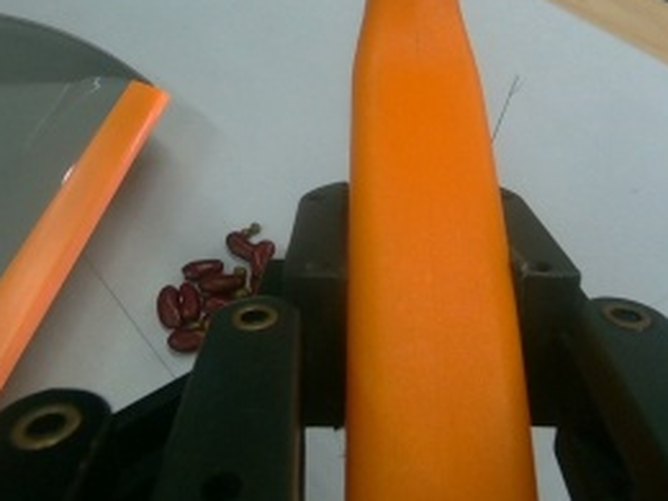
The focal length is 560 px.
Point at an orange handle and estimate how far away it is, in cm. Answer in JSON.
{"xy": [438, 425], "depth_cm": 6.6}
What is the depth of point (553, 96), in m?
0.291
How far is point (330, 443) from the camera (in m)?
0.180
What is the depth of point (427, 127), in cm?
9.2
